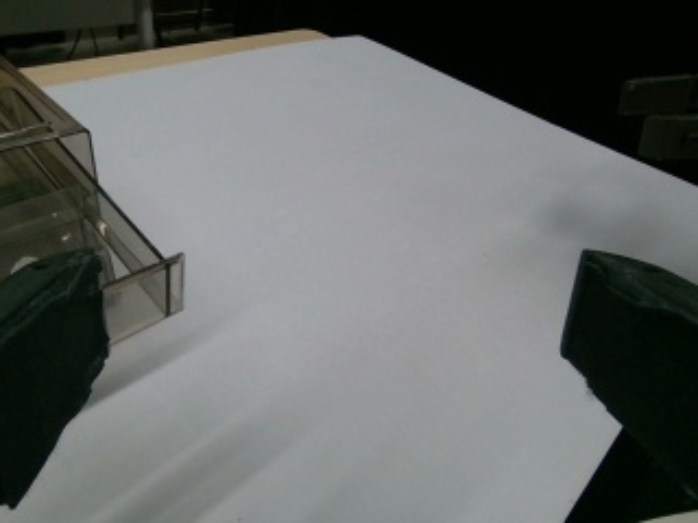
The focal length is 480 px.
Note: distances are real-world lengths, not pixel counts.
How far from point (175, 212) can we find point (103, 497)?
0.19 meters

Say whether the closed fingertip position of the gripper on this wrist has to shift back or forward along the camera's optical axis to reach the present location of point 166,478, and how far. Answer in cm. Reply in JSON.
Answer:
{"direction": "forward", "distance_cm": 7.4}

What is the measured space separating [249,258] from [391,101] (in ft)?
1.02

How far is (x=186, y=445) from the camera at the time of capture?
0.20 m

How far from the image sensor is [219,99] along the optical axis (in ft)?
1.48

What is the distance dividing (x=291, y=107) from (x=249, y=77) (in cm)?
7.6

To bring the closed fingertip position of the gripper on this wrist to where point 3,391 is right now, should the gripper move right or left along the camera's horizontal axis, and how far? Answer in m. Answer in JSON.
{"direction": "left", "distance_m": 0.045}

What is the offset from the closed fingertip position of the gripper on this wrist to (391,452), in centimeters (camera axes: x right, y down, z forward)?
(2.1, 8.1, 10.7)

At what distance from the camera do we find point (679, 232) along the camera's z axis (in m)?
0.43

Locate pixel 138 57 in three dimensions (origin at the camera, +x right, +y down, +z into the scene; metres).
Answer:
(-0.246, -0.239, 0.530)

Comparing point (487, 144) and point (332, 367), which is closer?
point (332, 367)

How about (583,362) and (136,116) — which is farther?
(136,116)

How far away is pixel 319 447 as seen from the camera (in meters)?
0.21

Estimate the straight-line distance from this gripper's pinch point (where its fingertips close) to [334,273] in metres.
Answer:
0.19

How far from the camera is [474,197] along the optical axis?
40.9 cm

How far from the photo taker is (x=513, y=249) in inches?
14.30

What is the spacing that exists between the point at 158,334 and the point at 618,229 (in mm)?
374

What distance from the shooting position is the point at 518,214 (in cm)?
40.1

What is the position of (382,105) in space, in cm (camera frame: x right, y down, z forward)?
(3.5, -16.7, 51.4)

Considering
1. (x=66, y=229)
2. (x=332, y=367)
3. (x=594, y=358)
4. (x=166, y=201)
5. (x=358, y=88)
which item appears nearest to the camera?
(x=594, y=358)

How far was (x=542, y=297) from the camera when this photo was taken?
328mm

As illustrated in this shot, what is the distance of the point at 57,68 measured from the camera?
46.7cm

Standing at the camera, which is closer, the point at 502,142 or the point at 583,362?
the point at 583,362

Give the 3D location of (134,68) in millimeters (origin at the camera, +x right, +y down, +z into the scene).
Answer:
(-238, -214, 502)

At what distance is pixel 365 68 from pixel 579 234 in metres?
0.33

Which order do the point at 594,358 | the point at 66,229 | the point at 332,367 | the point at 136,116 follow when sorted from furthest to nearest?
the point at 136,116, the point at 332,367, the point at 66,229, the point at 594,358

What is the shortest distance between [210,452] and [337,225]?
18.4cm
